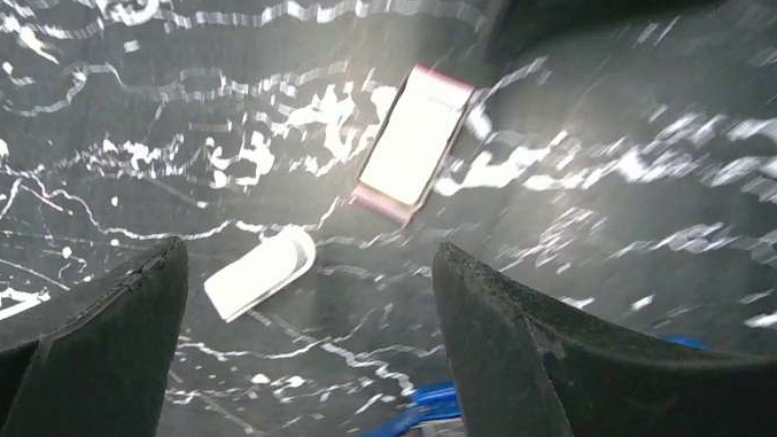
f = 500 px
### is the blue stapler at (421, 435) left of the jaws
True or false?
false

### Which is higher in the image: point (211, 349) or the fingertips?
the fingertips

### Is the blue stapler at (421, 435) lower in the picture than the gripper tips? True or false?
true

